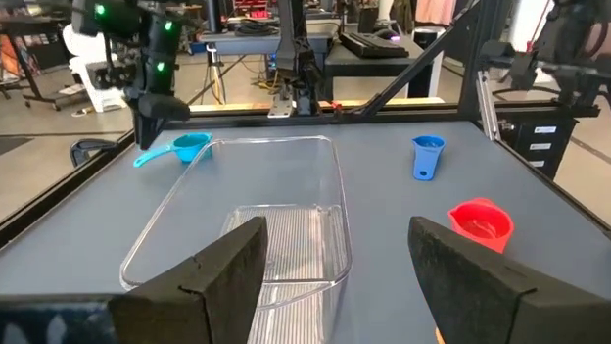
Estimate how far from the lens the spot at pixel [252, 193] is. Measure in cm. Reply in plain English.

Along the camera's viewing axis, the spot at pixel [252, 193] is 46.6 centimetres out.

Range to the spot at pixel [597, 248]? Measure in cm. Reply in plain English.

The camera's distance to the spot at pixel [597, 248] comes out to 34.0 centimetres.

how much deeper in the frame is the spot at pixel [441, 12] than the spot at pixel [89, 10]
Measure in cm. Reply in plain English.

The additional distance from the camera to the spot at pixel [441, 12], beyond the spot at pixel [89, 10], is 461.6 centimetres.

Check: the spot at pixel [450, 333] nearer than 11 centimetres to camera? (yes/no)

yes

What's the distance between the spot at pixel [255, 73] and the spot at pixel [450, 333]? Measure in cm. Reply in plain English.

The segment joining the spot at pixel [255, 73] and the spot at pixel [450, 333] has a length of 463.3 centimetres.

